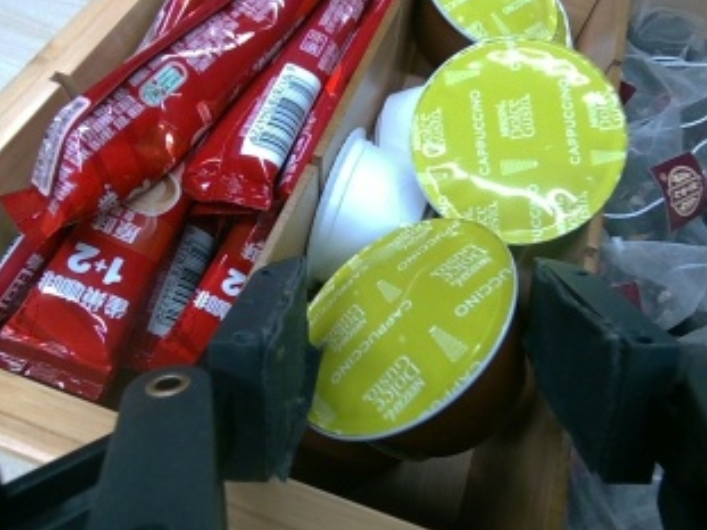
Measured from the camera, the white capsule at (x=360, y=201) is 5.5 in away.
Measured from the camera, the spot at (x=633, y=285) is 5.0 in away.
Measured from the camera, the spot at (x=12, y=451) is 3.5 in away.
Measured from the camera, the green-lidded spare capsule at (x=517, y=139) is 4.8 in away.
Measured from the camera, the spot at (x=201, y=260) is 5.9 in away.
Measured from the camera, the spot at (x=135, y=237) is 4.9 in away.
